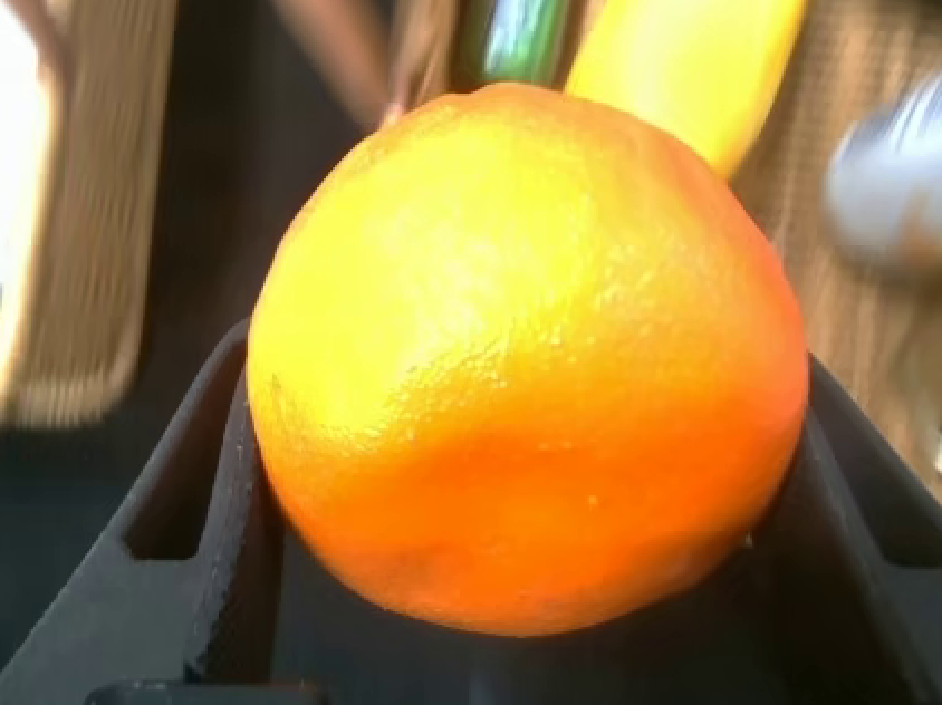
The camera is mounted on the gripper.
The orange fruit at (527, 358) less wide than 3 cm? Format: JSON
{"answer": false}
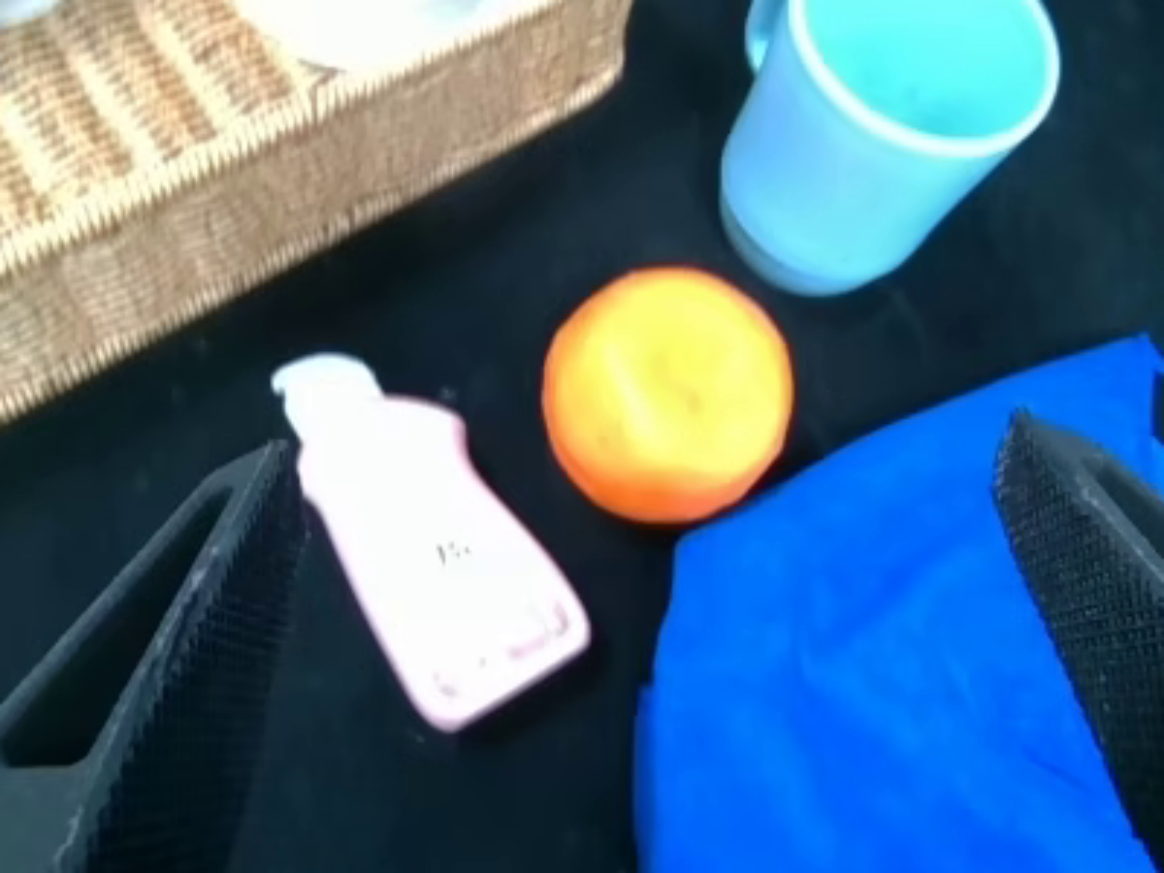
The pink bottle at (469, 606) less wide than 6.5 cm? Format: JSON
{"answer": true}
